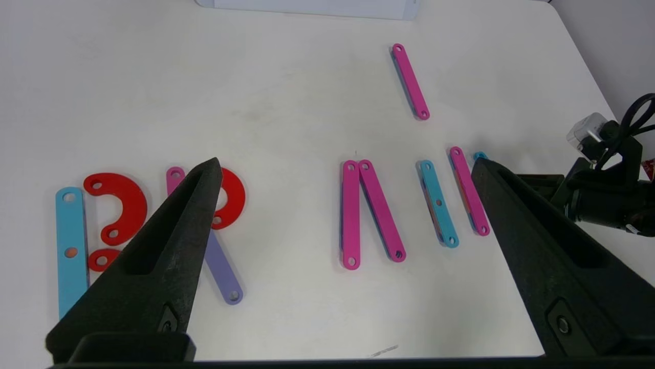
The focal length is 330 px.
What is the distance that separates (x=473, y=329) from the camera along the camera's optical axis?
0.39m

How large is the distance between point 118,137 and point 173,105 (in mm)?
66

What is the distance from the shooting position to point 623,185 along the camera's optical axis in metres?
0.37

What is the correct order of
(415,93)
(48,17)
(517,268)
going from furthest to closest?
(415,93), (48,17), (517,268)

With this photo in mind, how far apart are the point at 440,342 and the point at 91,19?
0.54 metres

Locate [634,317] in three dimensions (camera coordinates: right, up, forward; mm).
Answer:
(60, -26, 64)

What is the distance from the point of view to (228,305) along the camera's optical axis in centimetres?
31.7

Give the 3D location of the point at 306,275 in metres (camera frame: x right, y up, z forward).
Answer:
(-0.019, -0.099, 0.351)

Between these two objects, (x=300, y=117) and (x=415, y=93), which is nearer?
(x=300, y=117)

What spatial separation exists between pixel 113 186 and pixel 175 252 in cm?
28.4

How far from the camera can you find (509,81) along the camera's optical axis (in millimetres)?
575

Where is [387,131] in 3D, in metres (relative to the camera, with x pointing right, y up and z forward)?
(0.086, 0.069, 0.451)

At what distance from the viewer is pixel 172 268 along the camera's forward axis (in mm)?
79

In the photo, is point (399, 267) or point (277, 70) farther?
point (277, 70)

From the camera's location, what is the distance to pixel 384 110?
46.2 centimetres

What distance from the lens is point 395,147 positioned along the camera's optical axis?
44.6 cm

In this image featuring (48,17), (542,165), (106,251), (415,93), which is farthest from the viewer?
(542,165)

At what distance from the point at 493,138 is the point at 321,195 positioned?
30.6 centimetres

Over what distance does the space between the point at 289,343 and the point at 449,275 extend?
21.0cm

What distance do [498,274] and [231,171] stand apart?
1.184ft

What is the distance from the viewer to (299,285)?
1.129 feet

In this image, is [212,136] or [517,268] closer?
[517,268]

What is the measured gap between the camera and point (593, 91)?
650 millimetres
